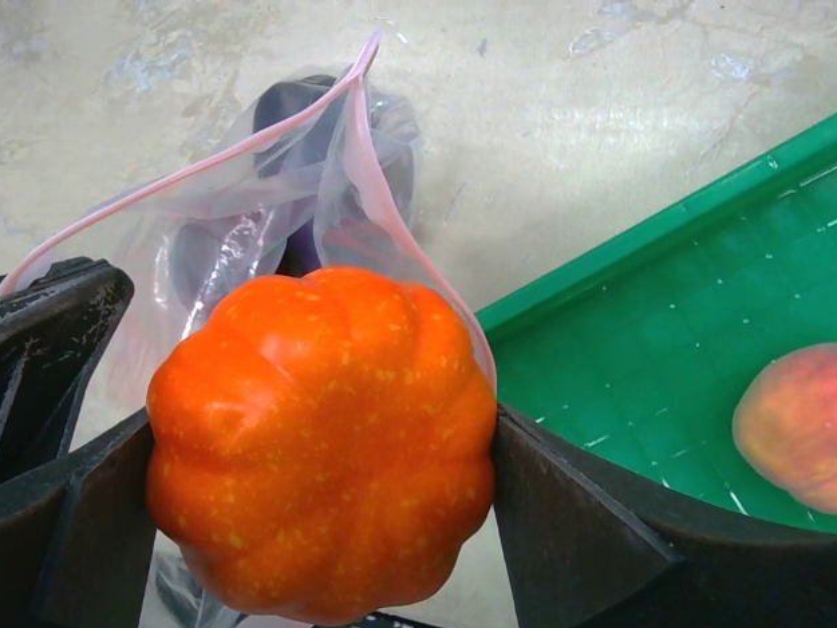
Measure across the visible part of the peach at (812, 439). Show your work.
Real size ≈ 7.5 cm
Edge pixels: (812, 346), (812, 508)
Apparent size = 508 − 346 = 162 px
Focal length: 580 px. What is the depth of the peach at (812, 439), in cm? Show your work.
Depth = focal length × real size / apparent size = 580 × 7.5 / 162 = 26.9 cm
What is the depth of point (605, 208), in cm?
34.3
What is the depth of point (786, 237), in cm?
31.2
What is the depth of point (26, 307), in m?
0.12
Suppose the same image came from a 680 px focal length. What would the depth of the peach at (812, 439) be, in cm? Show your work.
Depth = focal length × real size / apparent size = 680 × 7.5 / 162 = 31.5 cm
